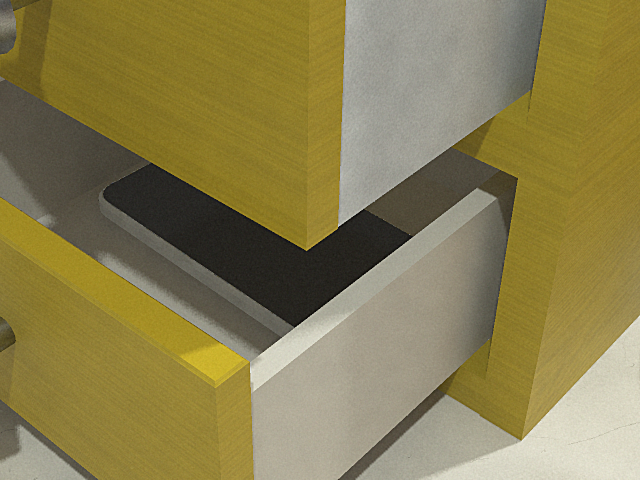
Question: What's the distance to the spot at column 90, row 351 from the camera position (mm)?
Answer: 298

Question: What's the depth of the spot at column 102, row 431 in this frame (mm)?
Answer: 320

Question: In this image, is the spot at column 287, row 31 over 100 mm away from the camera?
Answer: yes

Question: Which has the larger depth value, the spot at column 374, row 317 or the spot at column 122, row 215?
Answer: spot at column 122, row 215

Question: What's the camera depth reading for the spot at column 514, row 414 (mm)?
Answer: 377

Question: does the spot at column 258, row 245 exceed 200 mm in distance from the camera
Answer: yes

